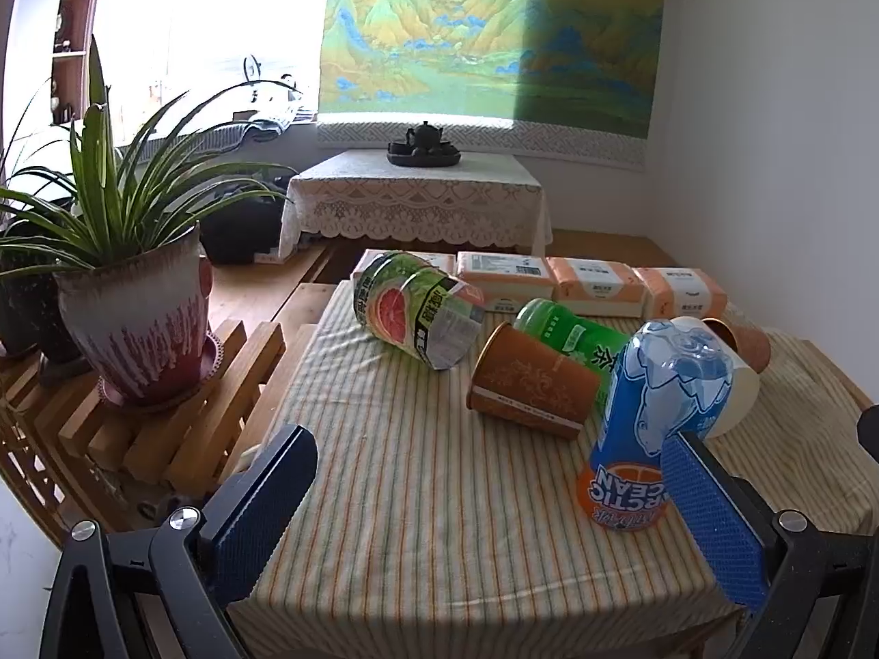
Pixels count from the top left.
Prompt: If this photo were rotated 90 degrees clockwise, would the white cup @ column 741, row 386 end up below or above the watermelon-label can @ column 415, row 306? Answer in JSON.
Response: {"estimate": "below"}

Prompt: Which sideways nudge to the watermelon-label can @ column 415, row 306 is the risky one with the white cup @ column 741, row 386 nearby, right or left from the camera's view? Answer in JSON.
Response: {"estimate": "right"}

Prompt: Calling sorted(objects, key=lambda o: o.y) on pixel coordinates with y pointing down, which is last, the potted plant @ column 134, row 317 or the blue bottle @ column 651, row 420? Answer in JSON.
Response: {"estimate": "the blue bottle"}

